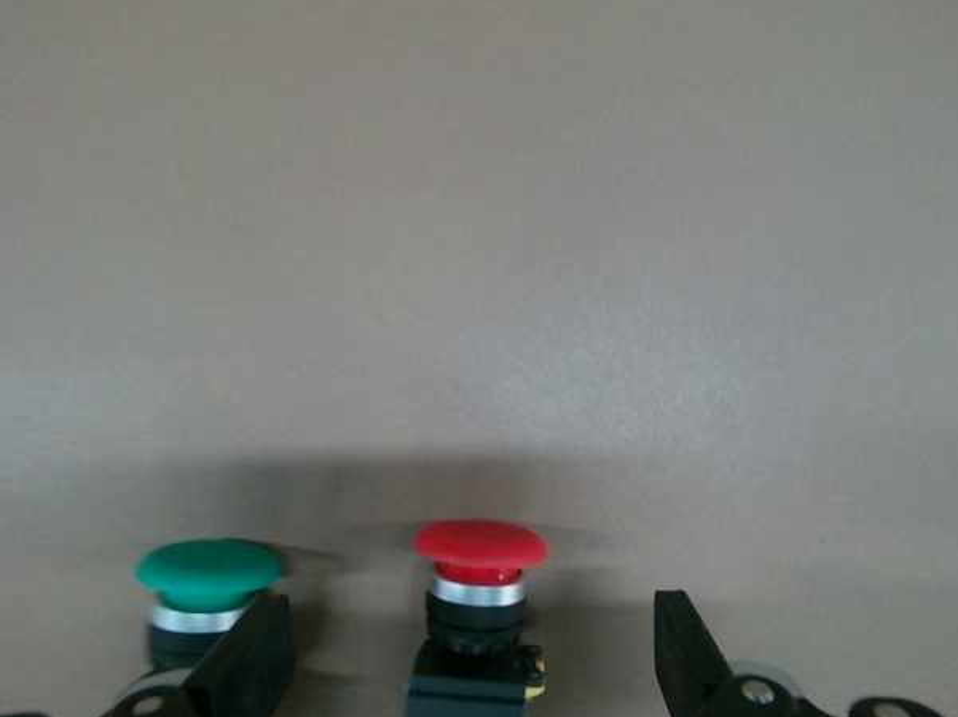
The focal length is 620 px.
If my eyes are on the green-capped button at (200, 575) and I'm where the camera is, should I glance right or left to spot the red cap at (475, 552)? -> right
Is it untrue that the green-capped button at (200, 575) is not left of the red cap at (475, 552)? -> yes
